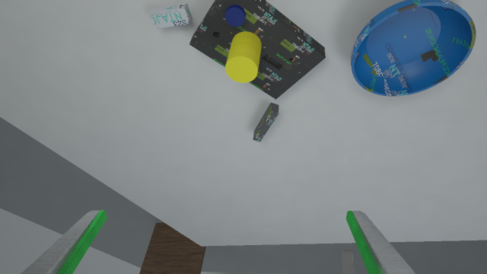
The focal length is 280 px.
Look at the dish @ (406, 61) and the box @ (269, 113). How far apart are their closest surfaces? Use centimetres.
14

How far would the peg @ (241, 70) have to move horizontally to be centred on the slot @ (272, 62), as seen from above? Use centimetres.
5

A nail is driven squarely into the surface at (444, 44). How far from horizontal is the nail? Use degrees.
46

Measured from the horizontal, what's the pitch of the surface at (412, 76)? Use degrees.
57

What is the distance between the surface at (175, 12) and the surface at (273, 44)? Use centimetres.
14

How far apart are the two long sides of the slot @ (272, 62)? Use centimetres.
1

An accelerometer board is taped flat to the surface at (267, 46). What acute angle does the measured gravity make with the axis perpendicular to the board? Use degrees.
0

